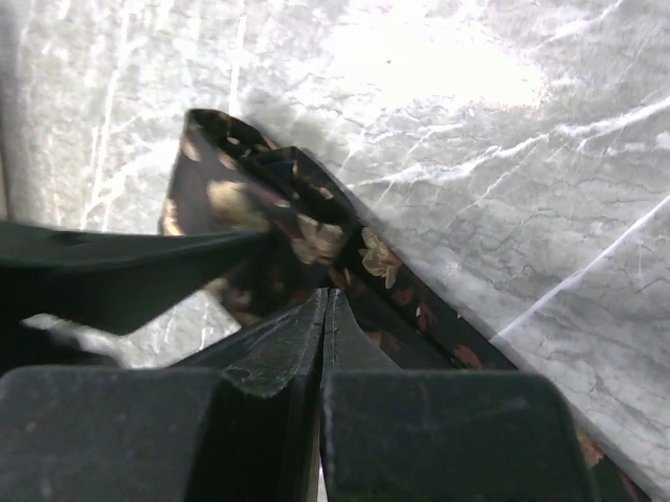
| measured depth of the worktop at pixel (x=471, y=137) | 16.4 centimetres |
| the worktop at pixel (x=471, y=137)–the point at (x=549, y=191) distance | 3.6 centimetres |
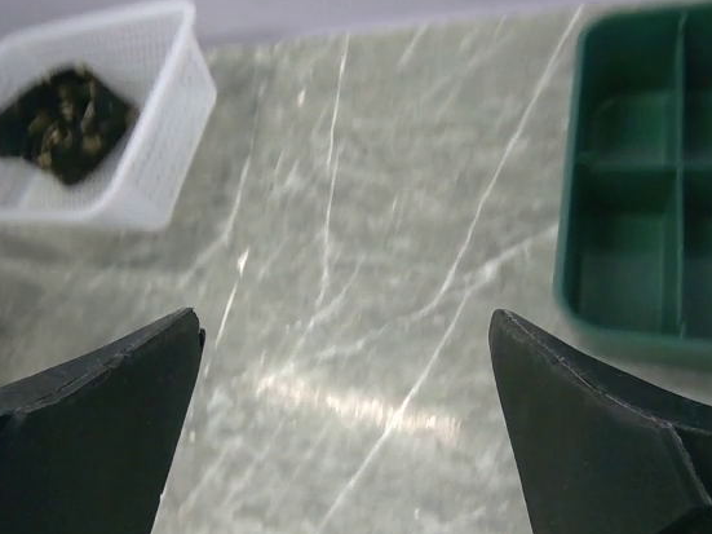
| measured depth of the green tray at pixel (x=680, y=158) | 30.1 centimetres |
| the green tray at pixel (x=680, y=158)–the point at (x=473, y=48) distance | 25.0 centimetres |
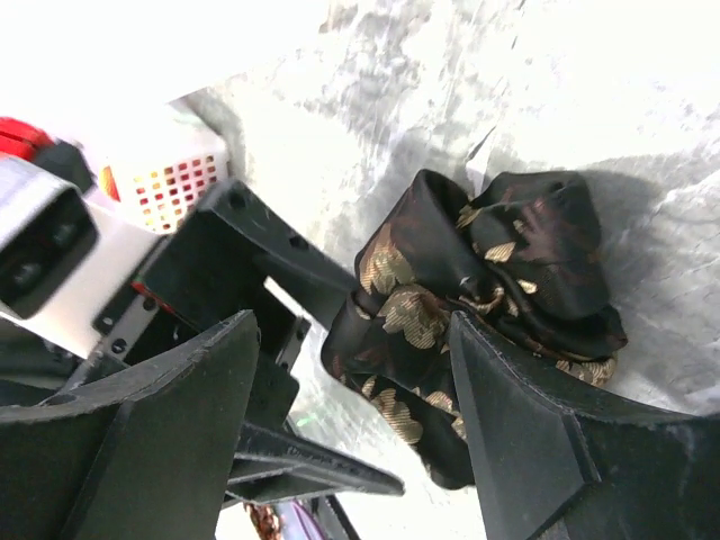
| measured depth of the point at (x=306, y=275) | 20.0 centimetres |
| the point at (x=389, y=52)–the point at (x=433, y=62) distance | 2.9 centimetres |
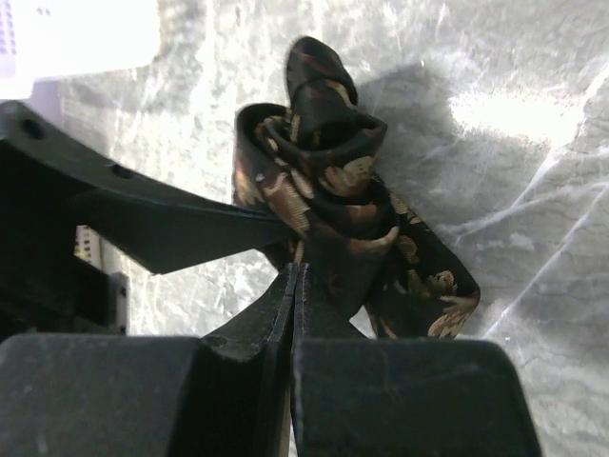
| measured depth of the point at (x=186, y=43) | 29.4 centimetres |
| the point at (x=372, y=152)–the point at (x=186, y=43) distance | 22.6 centimetres |
